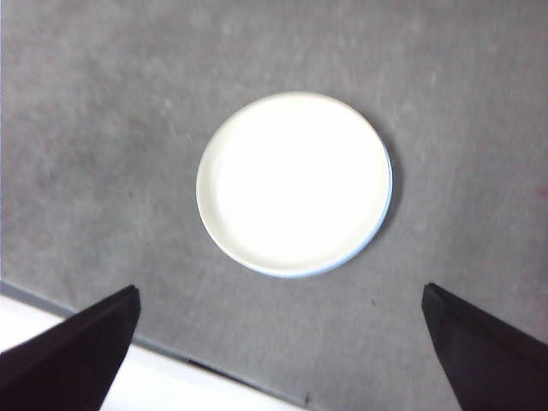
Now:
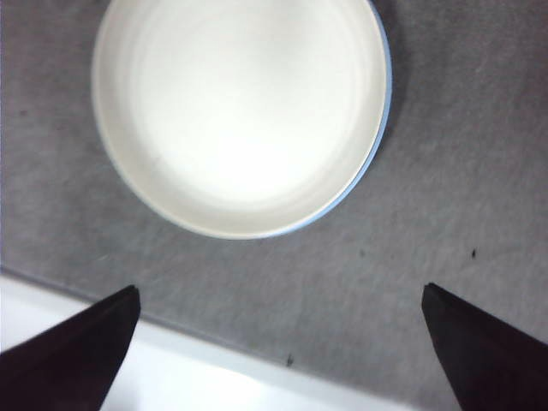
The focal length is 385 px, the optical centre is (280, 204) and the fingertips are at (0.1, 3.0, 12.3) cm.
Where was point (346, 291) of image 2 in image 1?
[359, 334]
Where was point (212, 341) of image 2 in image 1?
[241, 381]
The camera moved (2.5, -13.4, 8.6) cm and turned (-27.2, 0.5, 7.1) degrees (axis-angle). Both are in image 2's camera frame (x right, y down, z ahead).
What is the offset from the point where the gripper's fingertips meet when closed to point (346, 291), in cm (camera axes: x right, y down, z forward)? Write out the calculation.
Same point in image 1: (359, 334)
Lens distortion: small
Corrected for the turn = (359, 334) rotated by (27.2, -0.5, -7.1) degrees = (356, 136)
Disparity in y = 136 - 291 = -155 px
Pixels from centre = 136 - 204 = -68 px
Depth = (focal length · move down - pixels from centre · move ahead) / disparity = (385 · (-13.4) - (-68) · 8.6) / (-155) = (-5159 - (-584.8)) / (-155) = -4574.2 / (-155) = 29.5 cm
Right of the camera = (x - centre x) · depth / focal length = (346 - 280) · 29.5 / 385 = 5.1 cm
Down from the camera = (y - centre y) · depth / focal length = (291 - 204) · 29.5 / 385 = 6.7 cm
Offset = (right, down, depth) - fingertips = (5.1, 6.7, 29.5) - (0.1, 3.0, 12.3) = (5.0, 3.7, 17.2) cm
Would the fingertips close on that exact spot? no
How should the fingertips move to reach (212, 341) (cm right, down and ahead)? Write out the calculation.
Same point in image 1: (241, 381)
Lens distortion: small
Corrected for the turn = (241, 381) rotated by (27.2, -0.5, -7.1) degrees = (251, 191)
Disparity in y = 191 - 341 = -150 px
Pixels from centre = 191 - 204 = -13 px
Depth = (focal length · move down - pixels from centre · move ahead) / disparity = (385 · (-13.4) - (-13) · 8.6) / (-150) = (-5159 - (-111.8)) / (-150) = -5047.2 / (-150) = 33.6 cm
Right of the camera = (x - centre x) · depth / focal length = (212 - 280) · 33.6 / 385 = -5.9 cm
Down from the camera = (y - centre y) · depth / focal length = (341 - 204) · 33.6 / 385 = 12.0 cm
Offset = (right, down, depth) - fingertips = (-5.9, 12.0, 33.6) - (0.1, 3.0, 12.3) = (-6.0, 9.0, 21.3) cm
Would the fingertips close on that exact spot? no
